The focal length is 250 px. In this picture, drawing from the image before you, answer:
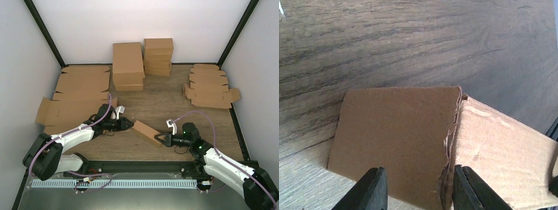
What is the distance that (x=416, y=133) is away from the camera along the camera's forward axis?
110 mm

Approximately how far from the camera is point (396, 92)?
0.421ft

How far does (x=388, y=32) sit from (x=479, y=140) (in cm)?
11.9

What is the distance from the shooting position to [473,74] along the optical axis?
0.288 metres

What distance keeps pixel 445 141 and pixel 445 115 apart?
1.1 centimetres

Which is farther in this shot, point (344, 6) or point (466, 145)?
point (344, 6)

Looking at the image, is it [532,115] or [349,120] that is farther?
[532,115]

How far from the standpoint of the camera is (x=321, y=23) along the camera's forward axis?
0.151 metres

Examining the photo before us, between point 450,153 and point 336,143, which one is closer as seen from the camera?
point 450,153

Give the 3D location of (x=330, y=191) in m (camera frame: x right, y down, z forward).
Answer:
(-0.055, 0.054, 0.157)

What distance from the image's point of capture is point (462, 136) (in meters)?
0.102

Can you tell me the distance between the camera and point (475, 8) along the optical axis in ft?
0.956

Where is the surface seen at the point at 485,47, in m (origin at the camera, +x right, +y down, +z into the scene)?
(0.084, -0.073, 0.310)

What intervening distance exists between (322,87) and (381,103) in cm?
4.5

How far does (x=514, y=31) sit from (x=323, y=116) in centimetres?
33.2

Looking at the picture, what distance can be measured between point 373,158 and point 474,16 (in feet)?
0.754

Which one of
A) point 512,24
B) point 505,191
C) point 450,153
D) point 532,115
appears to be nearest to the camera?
point 450,153

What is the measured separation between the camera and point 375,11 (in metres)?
0.182

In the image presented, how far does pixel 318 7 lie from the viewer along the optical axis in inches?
5.87

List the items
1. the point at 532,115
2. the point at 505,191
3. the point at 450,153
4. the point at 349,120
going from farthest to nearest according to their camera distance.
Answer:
the point at 532,115 > the point at 349,120 > the point at 505,191 > the point at 450,153

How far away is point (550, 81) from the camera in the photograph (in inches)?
20.91

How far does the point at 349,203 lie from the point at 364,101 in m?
0.085

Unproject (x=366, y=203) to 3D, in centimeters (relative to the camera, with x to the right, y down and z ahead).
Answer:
(-1.4, 2.7, 6.8)
